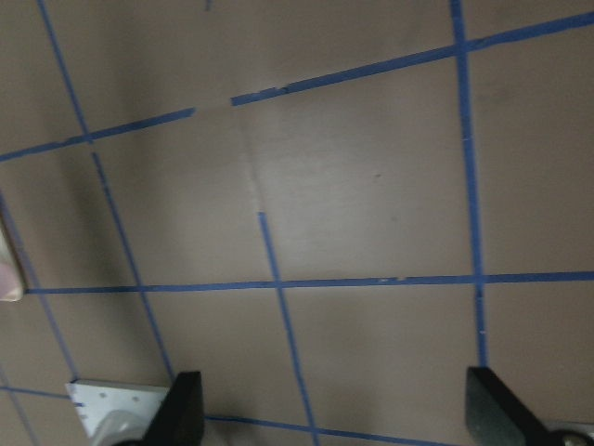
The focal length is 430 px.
* **depth order pixel column 566, row 123 vs pixel column 72, row 137 - farther:** pixel column 72, row 137
* **depth order pixel column 434, row 306 vs pixel column 247, row 358 - farther:** pixel column 247, row 358
* **depth order pixel column 556, row 190 vs pixel column 172, row 83 - farther:** pixel column 172, row 83
* **pixel column 242, row 411 z distance from camera (mm):** 693
